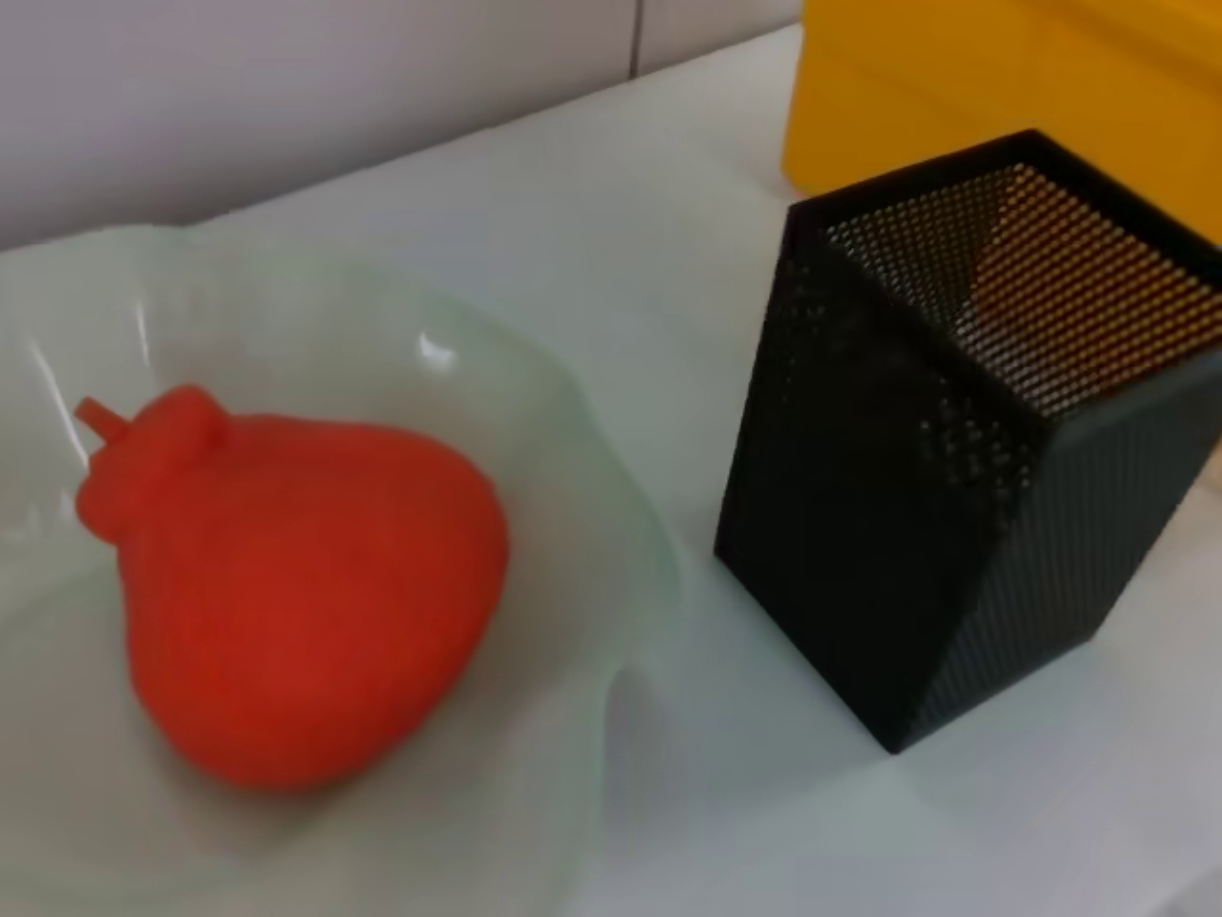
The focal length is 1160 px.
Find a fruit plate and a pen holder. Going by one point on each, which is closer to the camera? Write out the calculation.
Fruit plate: pixel (472, 822), depth ≈ 24.7 cm
Pen holder: pixel (982, 419), depth ≈ 20.9 cm
Depths: 20.9 < 24.7
Closer to the camera: pen holder
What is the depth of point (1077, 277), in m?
0.264
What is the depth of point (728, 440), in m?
0.347
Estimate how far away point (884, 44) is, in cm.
37.5
